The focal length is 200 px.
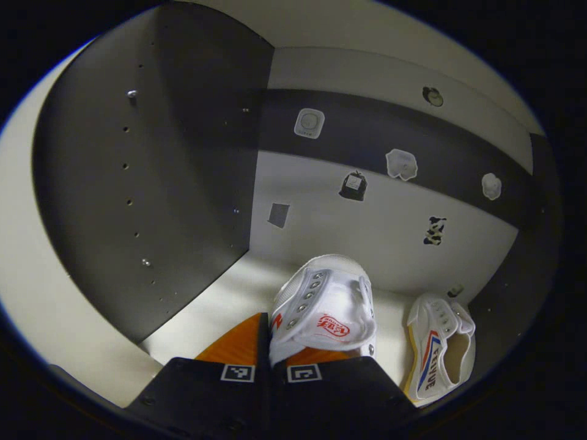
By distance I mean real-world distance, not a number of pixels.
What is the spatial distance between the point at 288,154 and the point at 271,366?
0.851ft

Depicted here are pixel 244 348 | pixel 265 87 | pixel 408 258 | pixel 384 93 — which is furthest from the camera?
pixel 408 258

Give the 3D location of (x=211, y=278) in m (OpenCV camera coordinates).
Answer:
(-0.116, 0.098, 0.254)

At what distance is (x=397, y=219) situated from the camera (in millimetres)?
244

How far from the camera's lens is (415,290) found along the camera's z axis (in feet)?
0.899

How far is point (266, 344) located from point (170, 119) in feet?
0.617

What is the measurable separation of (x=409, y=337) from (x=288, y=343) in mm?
248

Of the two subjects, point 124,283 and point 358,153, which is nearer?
point 124,283

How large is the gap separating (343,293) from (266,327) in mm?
61

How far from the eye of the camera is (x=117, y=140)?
0.073 meters

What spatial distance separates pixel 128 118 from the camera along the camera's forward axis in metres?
0.072

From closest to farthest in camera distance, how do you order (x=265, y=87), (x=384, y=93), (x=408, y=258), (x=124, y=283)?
(x=124, y=283), (x=384, y=93), (x=265, y=87), (x=408, y=258)

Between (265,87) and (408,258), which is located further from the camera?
(408,258)

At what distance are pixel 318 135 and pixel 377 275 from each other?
0.255 m

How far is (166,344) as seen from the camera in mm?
144

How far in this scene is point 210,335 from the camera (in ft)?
0.588

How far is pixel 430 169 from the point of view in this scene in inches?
7.93

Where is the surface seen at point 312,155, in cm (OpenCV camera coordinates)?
(2.7, -9.6, 24.5)

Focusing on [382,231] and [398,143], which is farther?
[382,231]

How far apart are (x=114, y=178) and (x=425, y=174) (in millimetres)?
315

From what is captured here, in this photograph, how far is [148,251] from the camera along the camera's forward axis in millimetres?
130

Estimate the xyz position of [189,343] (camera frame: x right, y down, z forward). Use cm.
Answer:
(-11.5, 16.5, 15.9)

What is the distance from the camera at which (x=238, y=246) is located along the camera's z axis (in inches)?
12.08
